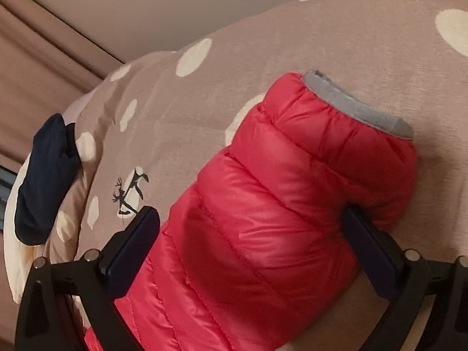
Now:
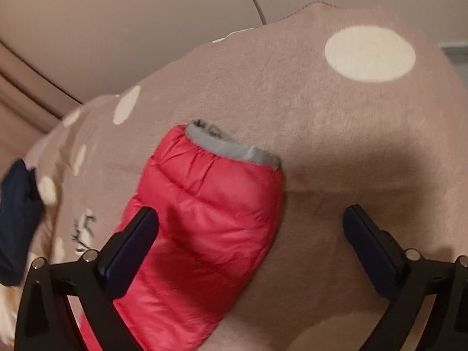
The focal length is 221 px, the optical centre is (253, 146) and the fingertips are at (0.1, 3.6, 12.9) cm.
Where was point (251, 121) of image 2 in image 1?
[371, 80]
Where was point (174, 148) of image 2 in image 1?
[297, 104]
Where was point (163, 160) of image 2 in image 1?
[282, 117]
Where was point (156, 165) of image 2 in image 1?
[269, 122]
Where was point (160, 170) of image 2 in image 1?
[277, 129]
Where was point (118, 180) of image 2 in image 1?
[186, 136]
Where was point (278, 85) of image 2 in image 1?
[396, 49]
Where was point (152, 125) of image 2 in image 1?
[236, 75]
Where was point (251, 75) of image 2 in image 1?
[362, 33]
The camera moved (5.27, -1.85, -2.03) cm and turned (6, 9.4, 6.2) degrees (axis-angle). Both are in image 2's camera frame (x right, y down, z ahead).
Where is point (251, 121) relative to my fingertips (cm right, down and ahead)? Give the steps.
Same point in image 1: (371, 80)
Lens distortion: too large to triangulate
Depth: about 15.6 cm
Right of the camera = (x - centre x) * depth / focal length = (251 - 253) * 15.6 / 221 = -0.1 cm
Down from the camera = (y - centre y) * depth / focal length = (121 - 146) * 15.6 / 221 = -1.8 cm
From the fingertips = (right, down, depth) - fingertips = (-0.1, -1.8, 15.6) - (0.1, 3.6, 12.9) = (-0.2, -5.4, 2.7) cm
Is that point where the fingertips would close? no
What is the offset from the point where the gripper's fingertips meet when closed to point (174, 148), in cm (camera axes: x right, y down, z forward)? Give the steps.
Same point in image 1: (297, 104)
Lens distortion: small
With the camera's turn undone = (297, 104) rotated by (-6, -9.4, -6.2) degrees = (256, 126)
Shift in x = 256 - 174 = 82 px
Pixels from centre = 256 - 253 = 3 px
Depth = (focal length * move right - pixels from centre * move ahead) / shift = (221 * 5.27 - 3 * (-2.03)) / 82 = (1164.67 - (-6.09)) / 82 = 1170.76 / 82 = 14.3 cm
Right of the camera: about -5.3 cm
Down from the camera: about 0.2 cm
From the fingertips = (right, down, depth) - fingertips = (-5.3, 0.2, 14.3) - (0.1, 3.6, 12.9) = (-5.4, -3.4, 1.4) cm
Is that point where the fingertips would close? no
